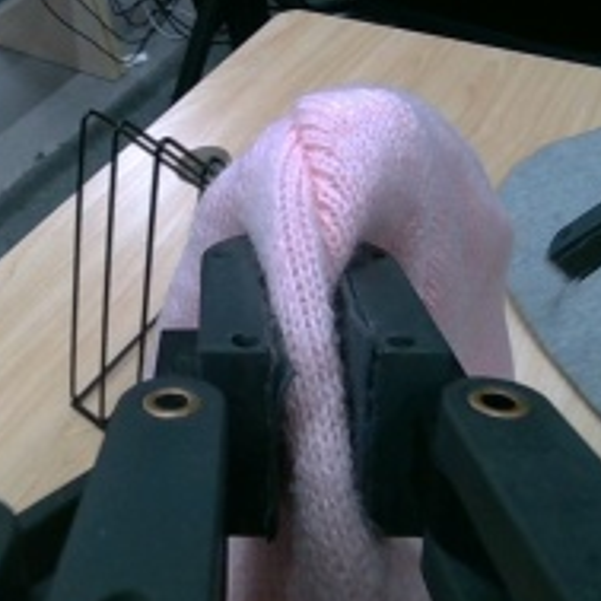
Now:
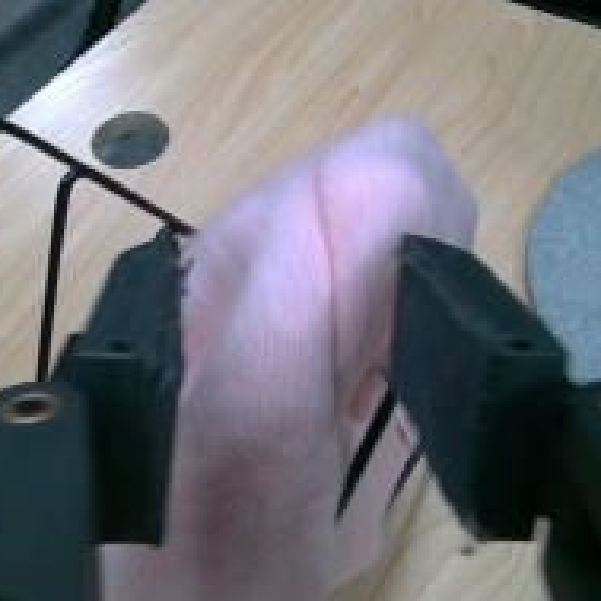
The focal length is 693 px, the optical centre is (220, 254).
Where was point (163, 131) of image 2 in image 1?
[227, 158]
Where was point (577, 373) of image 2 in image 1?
[516, 290]
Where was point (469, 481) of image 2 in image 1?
on the gripper
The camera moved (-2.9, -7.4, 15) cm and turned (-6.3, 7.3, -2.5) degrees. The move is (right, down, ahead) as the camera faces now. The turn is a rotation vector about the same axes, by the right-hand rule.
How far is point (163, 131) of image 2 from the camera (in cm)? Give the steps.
Same point in image 1: (227, 158)
Lens distortion: small
Corrected for the turn = (227, 158) rotated by (6.3, -7.3, 2.5) degrees = (143, 76)
Shift in y = 76 - 131 = -55 px
Pixels from centre = 76 - 254 = -178 px
Depth = (focal length * move down - pixels from centre * move ahead) / shift = (693 * (-7.4) - (-178) * 15) / (-55) = (-5128.2 - (-2670)) / (-55) = -2458.2 / (-55) = 44.7 cm
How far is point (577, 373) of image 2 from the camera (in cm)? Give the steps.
Same point in image 1: (516, 290)
Lens distortion: small
Corrected for the turn = (516, 290) rotated by (6.3, -7.3, 2.5) degrees = (416, 224)
Shift in x = 416 - 577 = -161 px
Pixels from centre = 416 - 220 = 196 px
Depth = (focal length * move right - pixels from centre * move ahead) / shift = (693 * (-2.9) - 196 * 15) / (-161) = (-2009.7 - 2940) / (-161) = -4949.7 / (-161) = 30.7 cm
